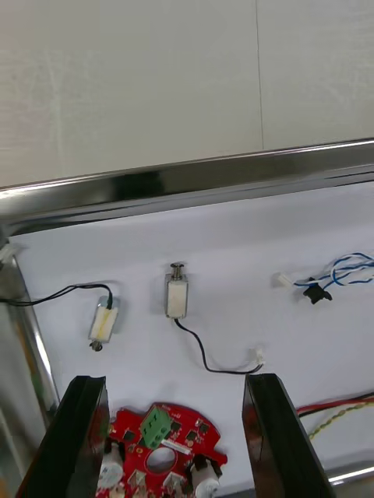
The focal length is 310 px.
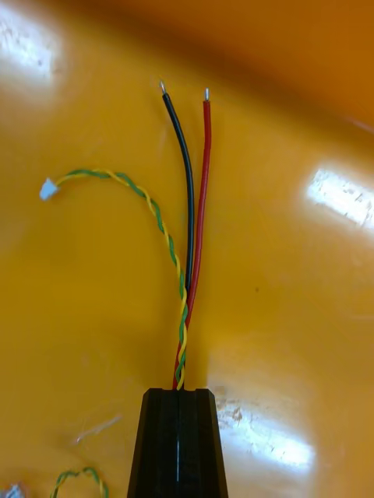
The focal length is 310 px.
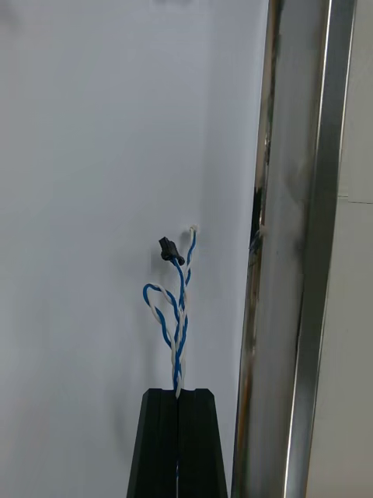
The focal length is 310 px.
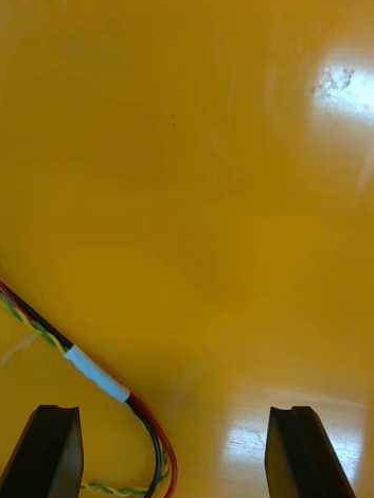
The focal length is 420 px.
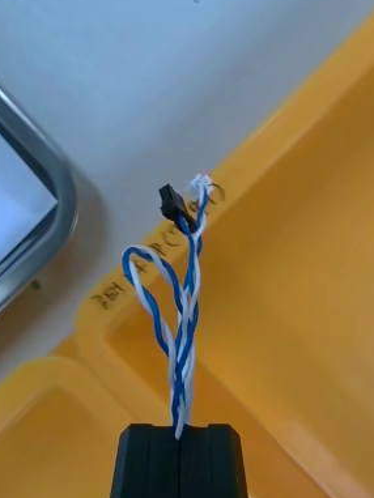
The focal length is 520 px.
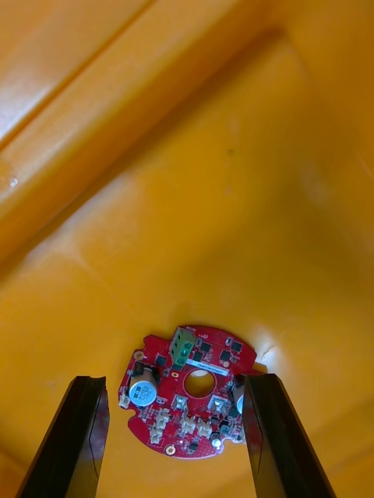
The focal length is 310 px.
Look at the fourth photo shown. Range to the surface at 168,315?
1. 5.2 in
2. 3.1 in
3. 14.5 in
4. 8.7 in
1
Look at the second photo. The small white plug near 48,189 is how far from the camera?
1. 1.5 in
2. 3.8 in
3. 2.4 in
2
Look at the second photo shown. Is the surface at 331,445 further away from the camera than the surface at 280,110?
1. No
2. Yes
2
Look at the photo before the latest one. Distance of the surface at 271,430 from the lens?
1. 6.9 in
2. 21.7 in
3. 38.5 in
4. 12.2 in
4
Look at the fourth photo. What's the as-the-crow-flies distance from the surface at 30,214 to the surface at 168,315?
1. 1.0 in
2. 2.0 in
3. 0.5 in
2
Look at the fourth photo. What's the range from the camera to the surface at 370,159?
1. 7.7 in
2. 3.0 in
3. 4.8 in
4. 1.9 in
3
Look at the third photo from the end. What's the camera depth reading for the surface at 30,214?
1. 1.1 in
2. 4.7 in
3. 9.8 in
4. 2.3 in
2
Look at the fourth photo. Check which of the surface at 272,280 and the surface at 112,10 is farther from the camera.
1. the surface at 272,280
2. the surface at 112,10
1
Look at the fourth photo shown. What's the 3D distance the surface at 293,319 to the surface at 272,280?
0.6 in
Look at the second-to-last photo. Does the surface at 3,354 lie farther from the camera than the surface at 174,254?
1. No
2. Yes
2
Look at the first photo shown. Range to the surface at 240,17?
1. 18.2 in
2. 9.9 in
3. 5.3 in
3
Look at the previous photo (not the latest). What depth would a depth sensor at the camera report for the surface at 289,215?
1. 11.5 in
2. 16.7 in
1
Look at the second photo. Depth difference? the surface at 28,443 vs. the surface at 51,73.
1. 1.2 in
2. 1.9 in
1
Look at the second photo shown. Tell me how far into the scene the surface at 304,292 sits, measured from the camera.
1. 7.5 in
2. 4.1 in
2
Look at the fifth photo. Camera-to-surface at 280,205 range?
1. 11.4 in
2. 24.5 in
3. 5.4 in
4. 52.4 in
1
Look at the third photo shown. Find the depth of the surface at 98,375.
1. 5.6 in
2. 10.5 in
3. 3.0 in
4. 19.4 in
1
